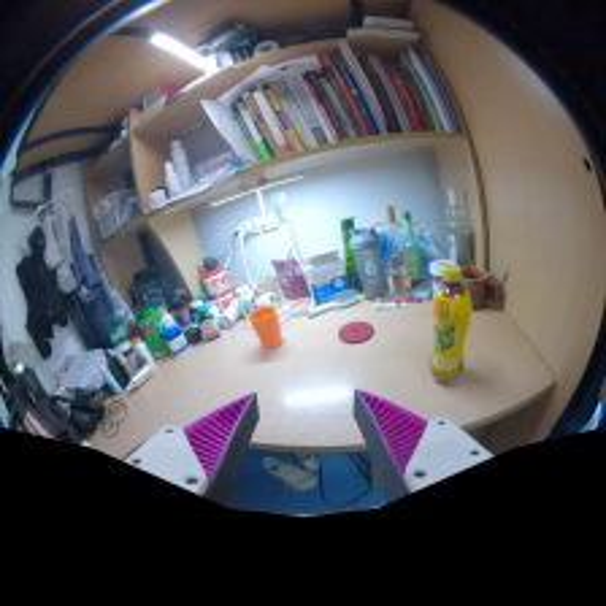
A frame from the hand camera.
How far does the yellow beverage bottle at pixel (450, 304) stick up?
21.0 centimetres.
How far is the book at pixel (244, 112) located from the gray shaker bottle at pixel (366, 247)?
53.8 centimetres.
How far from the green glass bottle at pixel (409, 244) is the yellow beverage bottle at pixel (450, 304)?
42.8 centimetres.
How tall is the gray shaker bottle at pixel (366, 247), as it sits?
21.3 centimetres.
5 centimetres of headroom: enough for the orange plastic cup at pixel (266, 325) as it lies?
Nope.
